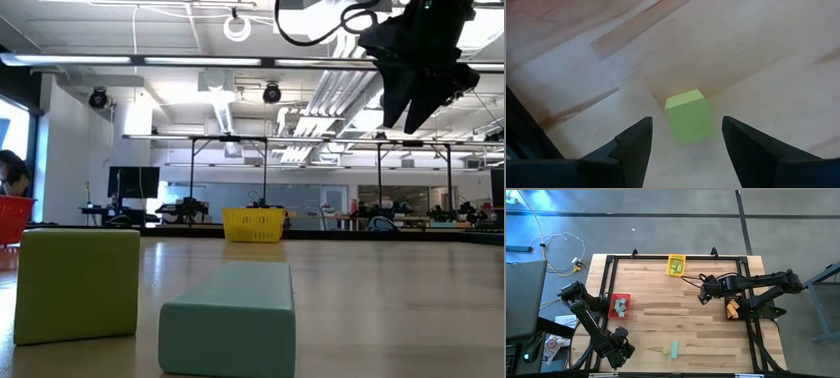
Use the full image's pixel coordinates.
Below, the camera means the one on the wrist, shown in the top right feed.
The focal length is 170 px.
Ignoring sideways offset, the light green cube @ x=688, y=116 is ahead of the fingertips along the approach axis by 9mm.
